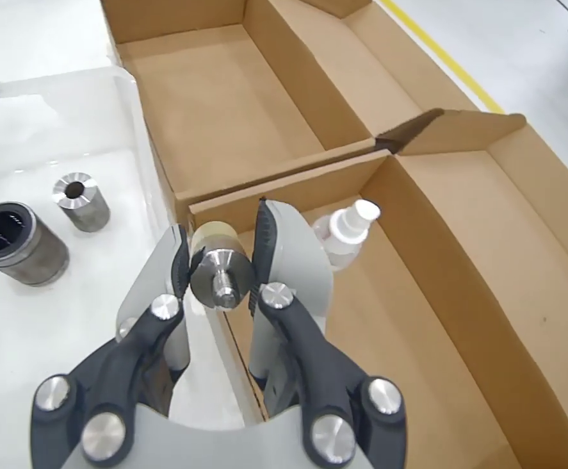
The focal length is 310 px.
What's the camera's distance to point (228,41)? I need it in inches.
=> 17.1 in
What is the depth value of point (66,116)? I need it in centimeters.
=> 26.2 cm
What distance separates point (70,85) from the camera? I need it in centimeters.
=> 23.8 cm
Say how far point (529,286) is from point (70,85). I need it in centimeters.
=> 46.0 cm
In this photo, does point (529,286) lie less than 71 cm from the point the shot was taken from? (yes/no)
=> Yes
